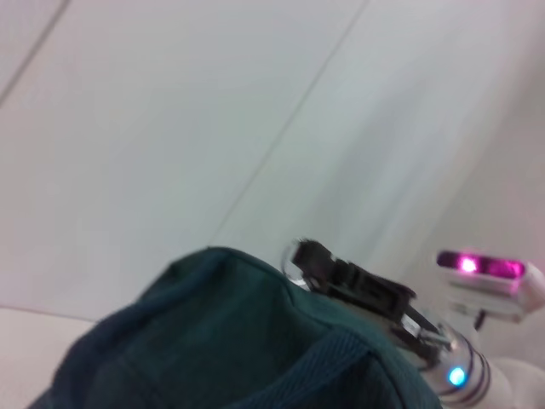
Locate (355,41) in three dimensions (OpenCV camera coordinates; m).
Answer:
(0.125, -0.234, 0.737)

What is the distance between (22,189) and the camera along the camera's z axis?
46.6cm

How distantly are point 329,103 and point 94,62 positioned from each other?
40.2 cm

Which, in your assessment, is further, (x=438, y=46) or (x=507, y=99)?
(x=507, y=99)

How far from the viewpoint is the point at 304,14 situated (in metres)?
0.62

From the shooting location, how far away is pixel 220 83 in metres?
0.58

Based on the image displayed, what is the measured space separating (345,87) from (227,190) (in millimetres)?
248

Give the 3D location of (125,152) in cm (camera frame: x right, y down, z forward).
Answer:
(-14.4, -5.5, 53.1)

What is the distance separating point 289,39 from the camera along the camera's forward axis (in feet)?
2.06

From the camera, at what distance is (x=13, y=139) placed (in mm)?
435

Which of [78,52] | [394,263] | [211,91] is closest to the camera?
[78,52]

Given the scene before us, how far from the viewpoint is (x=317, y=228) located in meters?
0.96

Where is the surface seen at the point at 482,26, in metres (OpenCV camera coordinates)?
(0.438, -0.366, 1.065)

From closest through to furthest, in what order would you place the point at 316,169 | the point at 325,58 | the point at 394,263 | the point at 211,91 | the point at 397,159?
the point at 211,91, the point at 325,58, the point at 316,169, the point at 397,159, the point at 394,263

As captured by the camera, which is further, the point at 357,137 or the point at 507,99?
the point at 507,99

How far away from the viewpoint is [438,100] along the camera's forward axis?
1.09 m

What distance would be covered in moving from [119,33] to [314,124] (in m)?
0.38

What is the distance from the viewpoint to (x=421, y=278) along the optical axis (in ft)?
5.15

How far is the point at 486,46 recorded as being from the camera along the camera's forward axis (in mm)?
1139

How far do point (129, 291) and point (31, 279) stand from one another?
14.3 centimetres

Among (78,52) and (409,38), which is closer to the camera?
(78,52)

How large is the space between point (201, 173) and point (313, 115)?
0.21m

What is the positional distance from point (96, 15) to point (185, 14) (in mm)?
93
